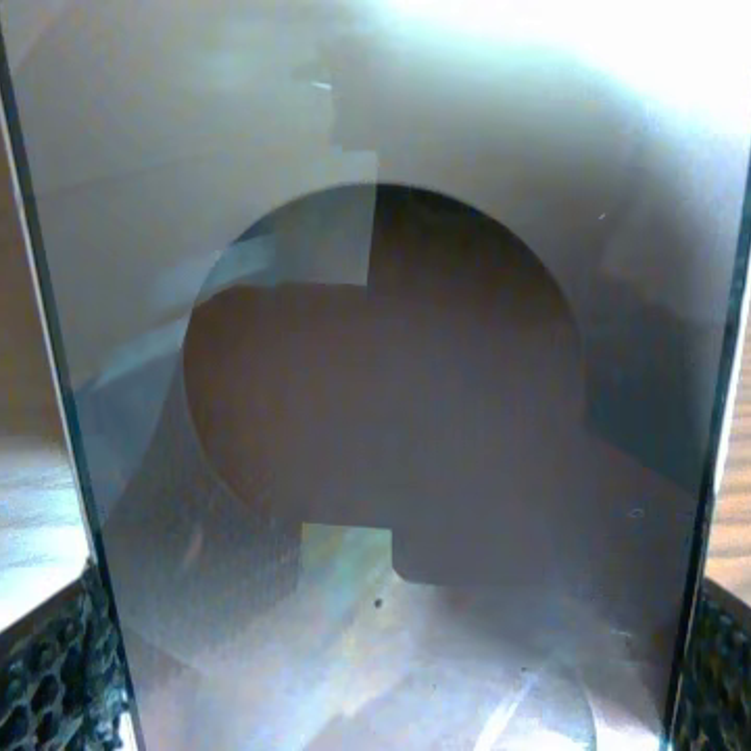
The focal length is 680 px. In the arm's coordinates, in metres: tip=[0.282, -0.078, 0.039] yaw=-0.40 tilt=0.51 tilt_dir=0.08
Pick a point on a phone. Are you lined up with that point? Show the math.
Phone: pixel (393, 207)
Where the gripper would land: (406, 616)
Offset right in the image ≈ -0.007 m
Offset up in the image ≈ 0.056 m
Image right, in the arm's axes = (cos(yaw), sin(yaw)) = (cos(-0.40), sin(-0.40)) = (0.921, -0.389)
Image up, in the arm's axes = (-sin(yaw), cos(yaw)) = (0.389, 0.921)
Move = offset right · image right + offset up · image up = -0.007 · (0.921, -0.389) + 0.056 · (0.389, 0.921) = (0.015, 0.054) m
Goal = tip + move = (0.282, -0.078) + (0.015, 0.054) = (0.297, -0.024) m
Length of the move = √(0.015² + 0.054²) = 0.056 m
Lined up (within 0.02 m)? 0.056 ≥ 0.02, so no
